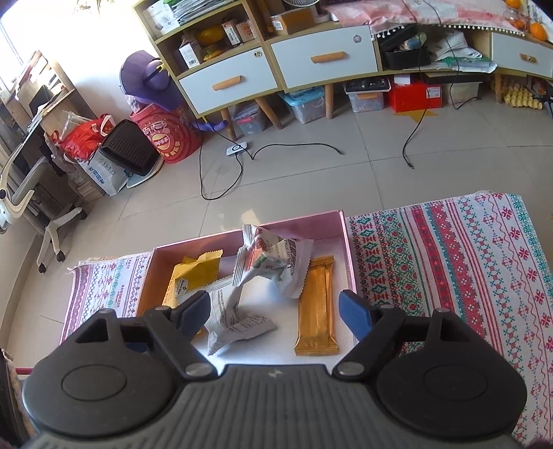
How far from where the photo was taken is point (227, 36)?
0.826 m

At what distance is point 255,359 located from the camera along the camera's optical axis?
0.245 metres

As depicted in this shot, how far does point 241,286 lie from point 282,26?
887mm

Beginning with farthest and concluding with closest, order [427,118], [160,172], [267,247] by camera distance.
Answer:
[160,172]
[427,118]
[267,247]

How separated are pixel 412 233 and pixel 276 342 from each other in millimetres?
193

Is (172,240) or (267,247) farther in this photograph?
(172,240)

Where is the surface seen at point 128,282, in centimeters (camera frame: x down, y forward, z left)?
(7.9, 37.5, 24.3)

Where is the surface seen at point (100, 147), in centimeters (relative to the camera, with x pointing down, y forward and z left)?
(-46.4, 108.1, 92.4)

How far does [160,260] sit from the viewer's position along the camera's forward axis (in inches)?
13.14

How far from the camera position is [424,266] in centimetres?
23.9

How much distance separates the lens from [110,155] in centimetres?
112.2

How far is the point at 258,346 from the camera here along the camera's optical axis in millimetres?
252

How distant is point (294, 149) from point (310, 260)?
0.778m

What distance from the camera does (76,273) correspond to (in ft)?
1.411

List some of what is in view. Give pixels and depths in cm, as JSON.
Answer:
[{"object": "long wooden cabinet", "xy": [325, 58], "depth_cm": 75.8}, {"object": "slim golden bar", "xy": [316, 307], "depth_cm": 24.3}, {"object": "woven cloth", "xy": [449, 262], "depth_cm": 22.9}]

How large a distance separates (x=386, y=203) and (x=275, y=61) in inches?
25.24

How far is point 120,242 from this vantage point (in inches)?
41.02

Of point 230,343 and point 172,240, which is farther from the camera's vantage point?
point 172,240
